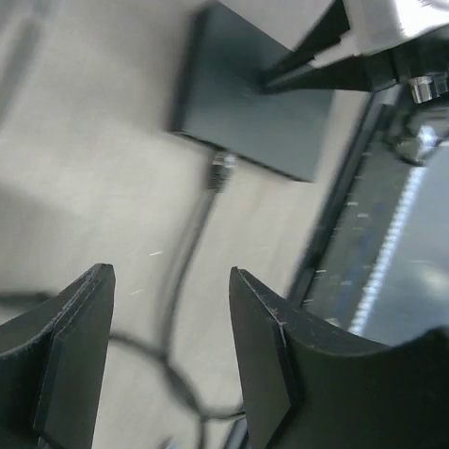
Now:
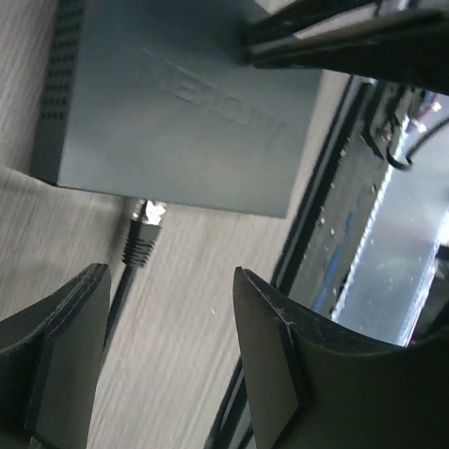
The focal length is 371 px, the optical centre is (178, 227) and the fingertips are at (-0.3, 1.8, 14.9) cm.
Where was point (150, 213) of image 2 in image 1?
[226, 159]
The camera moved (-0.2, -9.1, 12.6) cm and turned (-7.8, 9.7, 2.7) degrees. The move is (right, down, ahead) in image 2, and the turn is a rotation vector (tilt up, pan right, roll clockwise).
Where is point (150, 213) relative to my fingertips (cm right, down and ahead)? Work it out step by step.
Same point in image 1: (226, 159)
Lens distortion: small
With the camera's turn undone = (226, 159) rotated by (7.8, -9.7, -2.7) degrees = (159, 105)
Parallax in y = 105 - 213 = -108 px
Pixels from centre = 105 - 227 = -122 px
Depth = (focal length * move down - pixels from centre * move ahead) / parallax = (371 * (-9.1) - (-122) * 12.6) / (-108) = (-3376.1 - (-1537.2)) / (-108) = -1838.9 / (-108) = 17.0 cm
Right of the camera = (x - centre x) * depth / focal length = (150 - 178) * 17.0 / 371 = -1.3 cm
Down from the camera = (y - centre y) * depth / focal length = (213 - 227) * 17.0 / 371 = -0.6 cm
Offset = (right, down, depth) - fingertips = (-1.3, -0.6, 17.0) - (-0.3, 1.8, 14.9) = (-1.0, -2.4, 2.1) cm
Between the fingers? no
